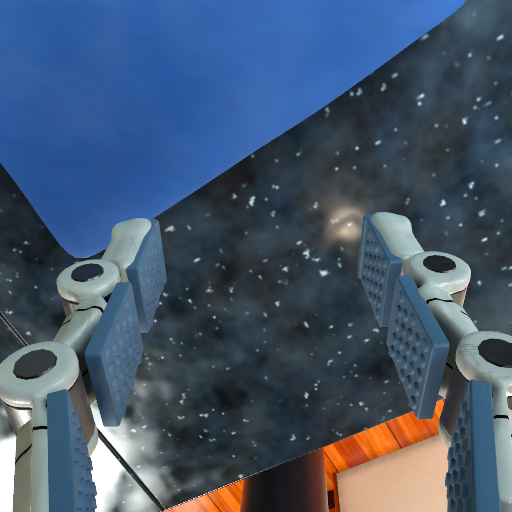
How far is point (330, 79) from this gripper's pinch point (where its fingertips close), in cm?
16.8

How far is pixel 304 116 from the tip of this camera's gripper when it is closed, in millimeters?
165

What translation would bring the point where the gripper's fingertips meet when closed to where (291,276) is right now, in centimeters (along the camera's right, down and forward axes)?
(2.3, 0.9, 20.0)

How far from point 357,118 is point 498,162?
0.092 m

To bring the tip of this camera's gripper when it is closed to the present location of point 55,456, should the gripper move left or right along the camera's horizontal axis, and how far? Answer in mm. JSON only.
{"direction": "left", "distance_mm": 33}

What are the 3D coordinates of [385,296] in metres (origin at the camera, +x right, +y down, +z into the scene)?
(0.034, 0.011, 0.129)

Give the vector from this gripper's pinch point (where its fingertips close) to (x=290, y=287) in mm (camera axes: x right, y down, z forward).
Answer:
(22, 17, 203)

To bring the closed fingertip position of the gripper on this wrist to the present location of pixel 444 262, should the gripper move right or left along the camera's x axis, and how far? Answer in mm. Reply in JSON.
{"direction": "right", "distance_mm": 45}

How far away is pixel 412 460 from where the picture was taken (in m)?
1.435

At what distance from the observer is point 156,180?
28.9cm

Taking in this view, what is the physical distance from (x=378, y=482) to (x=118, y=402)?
1.523 meters

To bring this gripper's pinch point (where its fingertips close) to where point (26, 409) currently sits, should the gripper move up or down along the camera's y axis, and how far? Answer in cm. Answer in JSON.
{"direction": "down", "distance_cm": 2.3}

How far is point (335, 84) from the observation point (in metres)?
0.269

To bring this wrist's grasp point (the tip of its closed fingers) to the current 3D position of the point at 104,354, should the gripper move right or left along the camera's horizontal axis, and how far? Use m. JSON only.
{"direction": "left", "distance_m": 0.032}

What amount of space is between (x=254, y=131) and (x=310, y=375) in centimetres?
19.0

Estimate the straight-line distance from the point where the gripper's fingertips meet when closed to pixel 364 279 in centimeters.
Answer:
3.3

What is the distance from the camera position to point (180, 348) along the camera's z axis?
1.207ft

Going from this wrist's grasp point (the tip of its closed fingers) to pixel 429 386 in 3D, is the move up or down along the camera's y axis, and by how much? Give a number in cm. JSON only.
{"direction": "down", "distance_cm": 2.2}

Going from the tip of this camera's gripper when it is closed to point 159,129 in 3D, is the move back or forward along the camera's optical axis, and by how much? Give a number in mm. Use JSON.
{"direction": "forward", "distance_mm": 142}

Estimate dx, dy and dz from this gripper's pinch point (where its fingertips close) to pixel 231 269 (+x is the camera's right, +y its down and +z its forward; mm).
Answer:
(-19, 4, 201)
